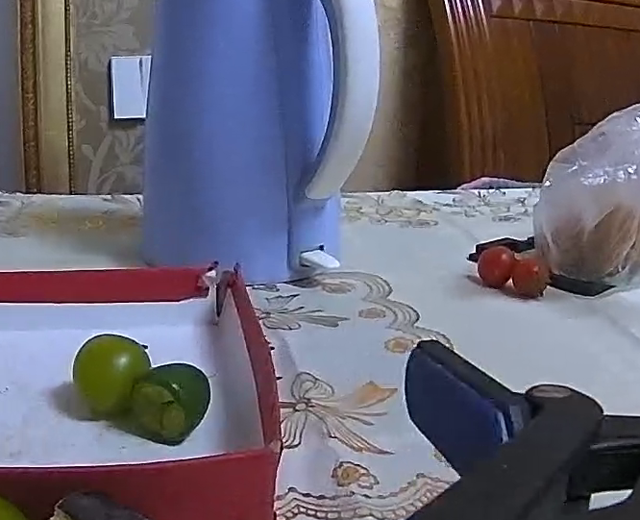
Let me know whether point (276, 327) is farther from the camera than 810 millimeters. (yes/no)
no
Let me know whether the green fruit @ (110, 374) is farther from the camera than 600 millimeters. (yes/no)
no
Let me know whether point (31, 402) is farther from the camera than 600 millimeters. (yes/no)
no
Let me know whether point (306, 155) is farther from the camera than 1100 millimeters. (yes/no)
no
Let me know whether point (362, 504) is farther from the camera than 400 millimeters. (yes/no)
no
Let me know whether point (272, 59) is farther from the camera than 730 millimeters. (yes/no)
no
